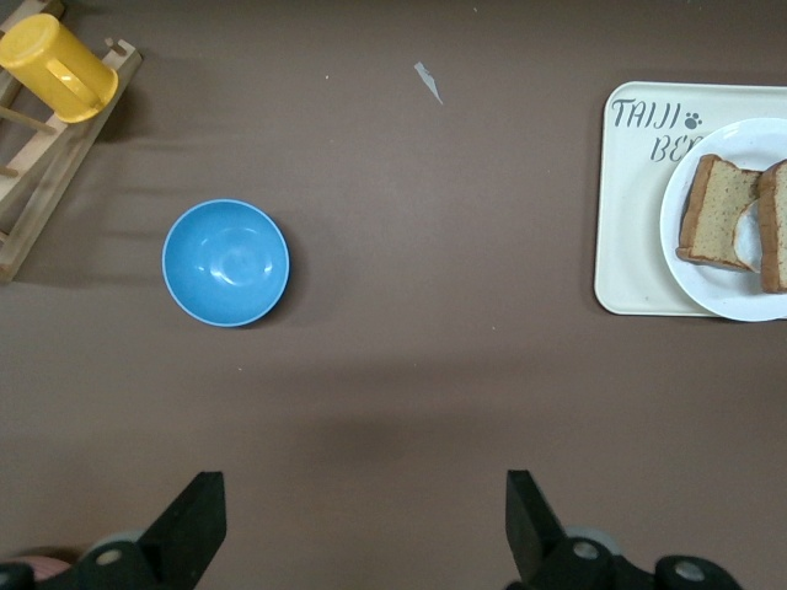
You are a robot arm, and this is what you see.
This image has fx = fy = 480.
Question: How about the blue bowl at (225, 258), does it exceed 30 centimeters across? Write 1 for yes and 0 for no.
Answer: 0

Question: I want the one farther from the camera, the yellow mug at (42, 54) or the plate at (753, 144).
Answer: the plate

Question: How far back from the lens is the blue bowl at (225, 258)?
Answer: about 0.537 meters

